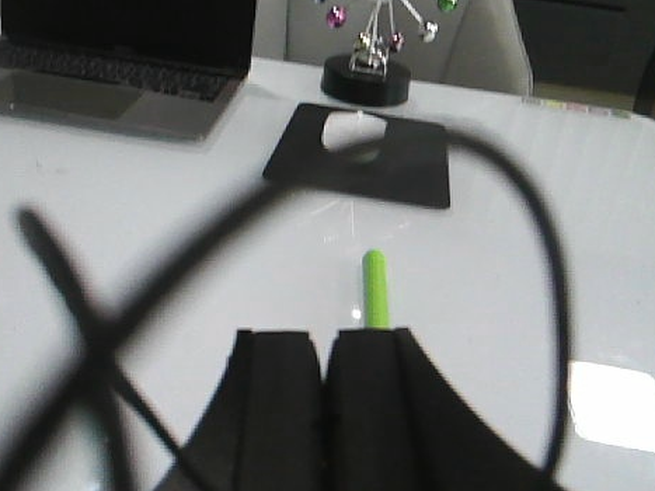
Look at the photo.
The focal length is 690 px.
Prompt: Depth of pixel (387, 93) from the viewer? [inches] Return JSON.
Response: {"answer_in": 31}

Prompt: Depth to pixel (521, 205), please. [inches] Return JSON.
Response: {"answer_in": 24}

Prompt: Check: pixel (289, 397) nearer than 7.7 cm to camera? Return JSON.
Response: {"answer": false}

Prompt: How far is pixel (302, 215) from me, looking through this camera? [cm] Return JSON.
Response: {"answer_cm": 54}

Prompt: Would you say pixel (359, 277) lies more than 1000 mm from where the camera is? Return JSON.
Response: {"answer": false}

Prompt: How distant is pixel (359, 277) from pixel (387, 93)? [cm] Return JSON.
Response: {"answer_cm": 36}

